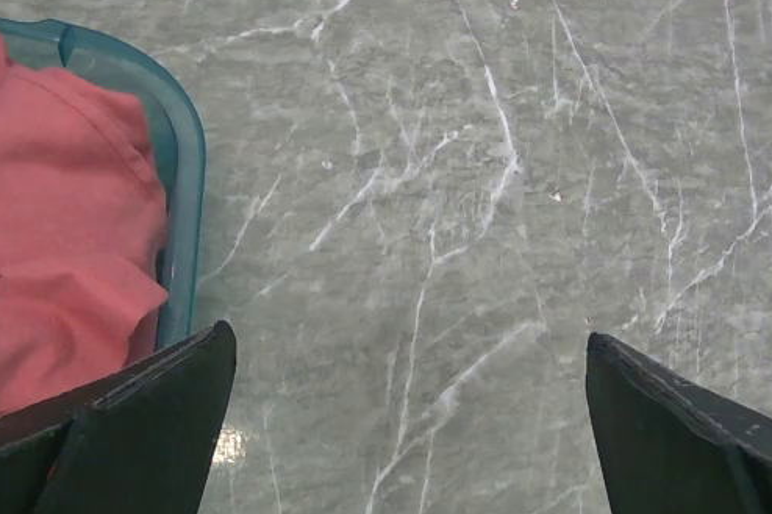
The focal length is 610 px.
Judging by eye, the dusty-red shirt at (x=46, y=238) is 9.8 in from the camera.
Straight-line range from the fingertips to the basket at (x=185, y=166): 8.4 in.
Relative to my fingers, the dusty-red shirt at (x=46, y=238) is on my left.
